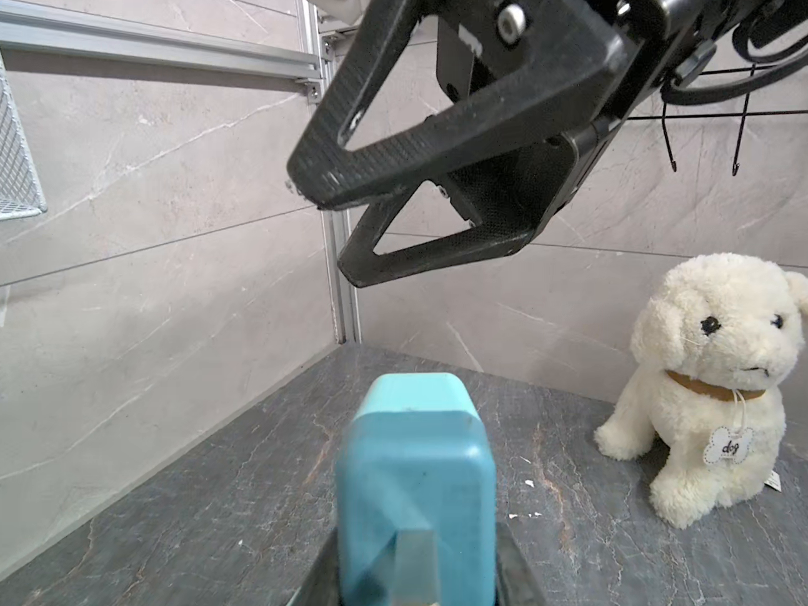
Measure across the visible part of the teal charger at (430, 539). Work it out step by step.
Real span ~ 2.6 cm
Edge pixels: (338, 539), (494, 539)
Span in pixels = 494 - 338 = 156 px
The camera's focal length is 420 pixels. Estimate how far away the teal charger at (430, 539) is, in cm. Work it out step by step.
Distance from the camera = focal length * real span / span in pixels = 420 * 2.6 / 156 = 7.0 cm
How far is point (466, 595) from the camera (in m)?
0.070
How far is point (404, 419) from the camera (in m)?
0.080
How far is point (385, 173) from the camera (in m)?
0.105
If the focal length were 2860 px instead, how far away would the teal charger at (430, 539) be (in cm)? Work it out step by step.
Distance from the camera = focal length * real span / span in pixels = 2860 * 2.6 / 156 = 47.7 cm
